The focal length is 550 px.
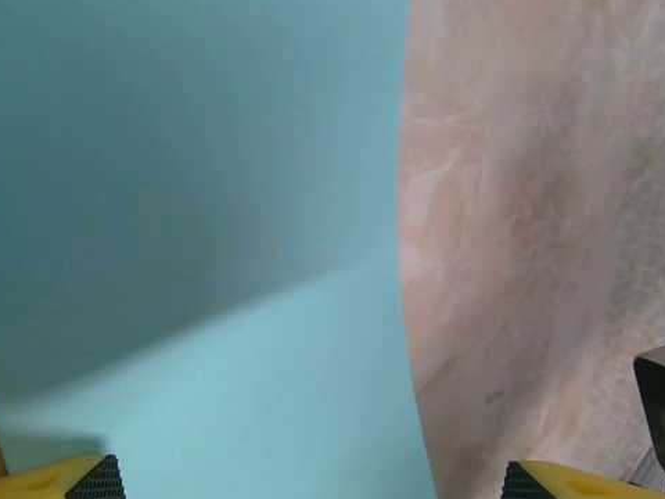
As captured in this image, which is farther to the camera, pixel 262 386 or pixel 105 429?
pixel 262 386

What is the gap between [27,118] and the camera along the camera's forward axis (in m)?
0.07

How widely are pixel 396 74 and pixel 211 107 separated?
5.3 centimetres

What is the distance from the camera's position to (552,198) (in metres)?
0.21

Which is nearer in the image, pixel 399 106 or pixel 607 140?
pixel 399 106

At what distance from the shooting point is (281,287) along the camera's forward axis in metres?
0.12

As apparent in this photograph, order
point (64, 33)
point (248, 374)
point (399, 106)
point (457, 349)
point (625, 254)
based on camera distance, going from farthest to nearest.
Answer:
1. point (625, 254)
2. point (457, 349)
3. point (399, 106)
4. point (248, 374)
5. point (64, 33)

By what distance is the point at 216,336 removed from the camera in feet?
0.34

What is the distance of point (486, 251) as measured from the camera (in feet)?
0.59

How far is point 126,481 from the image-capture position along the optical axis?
0.311 ft

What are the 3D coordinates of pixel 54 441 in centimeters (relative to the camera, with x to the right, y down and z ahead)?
(-4.5, 3.1, 8.3)

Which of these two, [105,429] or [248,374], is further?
[248,374]

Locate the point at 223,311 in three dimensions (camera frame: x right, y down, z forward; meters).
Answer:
(-0.021, 0.012, 0.105)

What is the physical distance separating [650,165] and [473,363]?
0.609 ft

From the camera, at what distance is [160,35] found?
8.5 cm

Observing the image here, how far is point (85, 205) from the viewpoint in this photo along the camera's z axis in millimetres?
81

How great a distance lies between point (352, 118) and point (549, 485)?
81 mm

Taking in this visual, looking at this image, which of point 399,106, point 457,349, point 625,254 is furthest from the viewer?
point 625,254

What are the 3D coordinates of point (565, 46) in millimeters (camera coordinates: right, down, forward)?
(80, -69, 194)

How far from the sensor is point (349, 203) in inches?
4.96

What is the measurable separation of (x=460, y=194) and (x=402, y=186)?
0.03 meters

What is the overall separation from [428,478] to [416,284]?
76 millimetres

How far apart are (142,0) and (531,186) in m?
0.15
